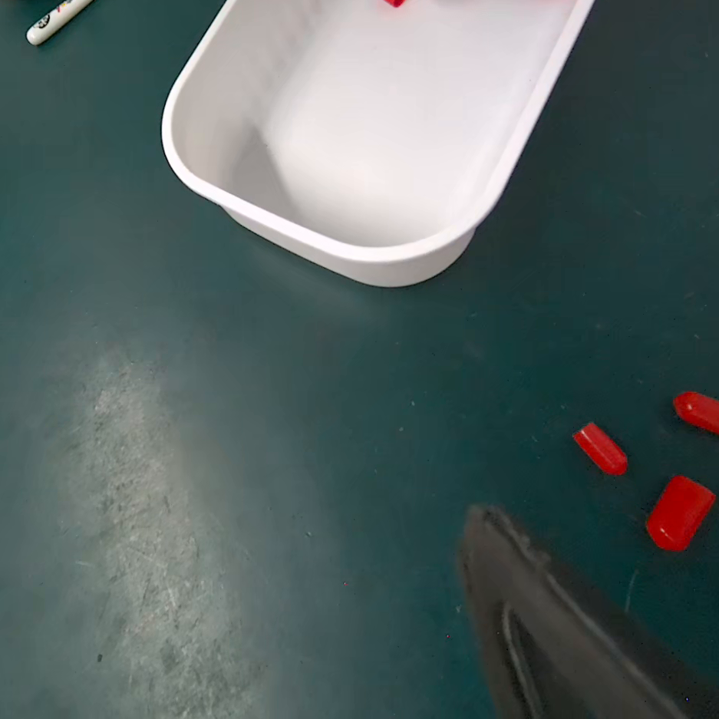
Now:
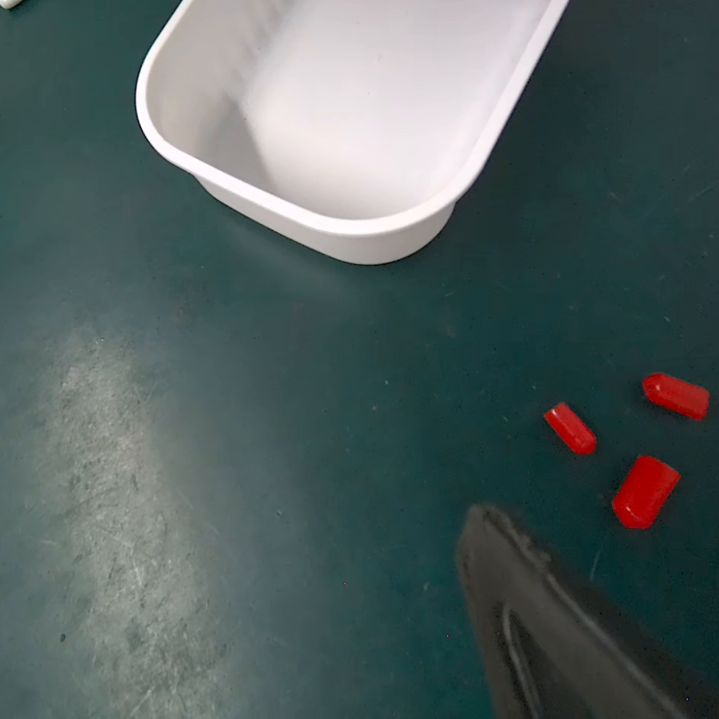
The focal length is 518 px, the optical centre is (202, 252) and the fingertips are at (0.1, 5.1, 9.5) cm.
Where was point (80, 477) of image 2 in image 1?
[113, 499]
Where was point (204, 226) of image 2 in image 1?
[230, 251]
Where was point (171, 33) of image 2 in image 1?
[194, 67]
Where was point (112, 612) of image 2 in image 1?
[147, 633]
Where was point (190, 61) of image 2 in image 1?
[213, 92]
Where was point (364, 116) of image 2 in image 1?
[384, 141]
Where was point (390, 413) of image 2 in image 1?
[418, 435]
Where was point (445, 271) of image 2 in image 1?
[469, 292]
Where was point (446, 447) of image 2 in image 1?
[474, 469]
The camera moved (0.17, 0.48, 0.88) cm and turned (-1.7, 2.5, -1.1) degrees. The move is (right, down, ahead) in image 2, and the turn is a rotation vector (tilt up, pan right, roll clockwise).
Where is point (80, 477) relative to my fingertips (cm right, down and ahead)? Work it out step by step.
In image 1: (113, 499)
Lens distortion: small
With the camera's turn undone = (113, 499) rotated by (1.7, -2.5, 1.1) degrees = (86, 480)
Parallax in x = 86 - 80 = 6 px, too small to triangulate
Depth by eye: about 26.4 cm
Right of the camera: about -6.3 cm
Down from the camera: about 10.8 cm
From the fingertips = (right, down, depth) - fingertips = (-6.3, 10.8, 26.4) - (0.1, 5.1, 9.5) = (-6.4, 5.7, 16.9) cm
Between the fingers? no
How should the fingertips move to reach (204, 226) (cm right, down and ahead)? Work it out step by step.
In image 1: (230, 251)
Lens distortion: small, but non-square pixels can throw off triangulation
Depth by eye: about 30.1 cm
Right of the camera = (x - centre x) * depth / focal length = (204 - 202) * 30.1 / 518 = 0.1 cm
Down from the camera = (y - centre y) * depth / focal length = (226 - 252) * 30.1 / 518 = -1.5 cm
From the fingertips = (right, down, depth) - fingertips = (0.1, -1.5, 30.1) - (0.1, 5.1, 9.5) = (0.0, -6.6, 20.6) cm
Between the fingers? no
